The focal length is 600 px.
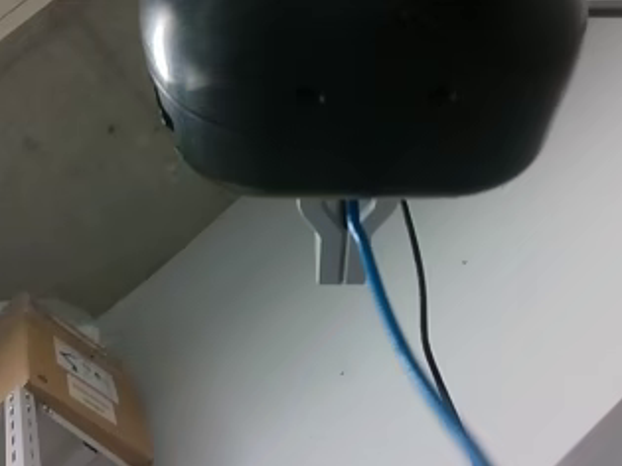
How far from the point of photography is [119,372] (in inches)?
70.84

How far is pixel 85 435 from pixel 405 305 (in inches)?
32.22

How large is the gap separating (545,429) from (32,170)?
6.077 ft

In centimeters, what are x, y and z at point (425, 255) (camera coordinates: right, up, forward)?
(30.0, -6.0, 158.0)

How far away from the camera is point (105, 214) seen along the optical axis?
7.465 feet

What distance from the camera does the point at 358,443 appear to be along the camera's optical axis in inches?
49.79

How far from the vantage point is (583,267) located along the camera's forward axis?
1.27 m

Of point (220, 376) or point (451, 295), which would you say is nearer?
point (451, 295)

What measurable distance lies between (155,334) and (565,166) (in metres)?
1.38

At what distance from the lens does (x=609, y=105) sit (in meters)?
1.63

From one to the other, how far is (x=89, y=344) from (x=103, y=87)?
921mm

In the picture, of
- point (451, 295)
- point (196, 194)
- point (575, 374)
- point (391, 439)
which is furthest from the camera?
point (196, 194)

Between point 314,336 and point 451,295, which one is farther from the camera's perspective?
point 314,336

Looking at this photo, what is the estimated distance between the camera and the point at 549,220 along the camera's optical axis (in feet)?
4.68

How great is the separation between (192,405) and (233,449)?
250 mm

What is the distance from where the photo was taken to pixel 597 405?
103.1 cm

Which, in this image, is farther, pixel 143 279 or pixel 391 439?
pixel 143 279

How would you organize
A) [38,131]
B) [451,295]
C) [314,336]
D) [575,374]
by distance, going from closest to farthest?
[575,374] < [451,295] < [314,336] < [38,131]

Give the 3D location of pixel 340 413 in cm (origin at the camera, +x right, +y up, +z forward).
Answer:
(6.7, -41.0, 135.3)

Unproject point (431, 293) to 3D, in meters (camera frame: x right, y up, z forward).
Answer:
(0.294, -0.147, 1.467)

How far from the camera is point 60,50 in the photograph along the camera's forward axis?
6.705 feet

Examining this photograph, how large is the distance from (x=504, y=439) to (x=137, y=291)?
5.437ft

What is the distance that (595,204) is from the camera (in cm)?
138.4
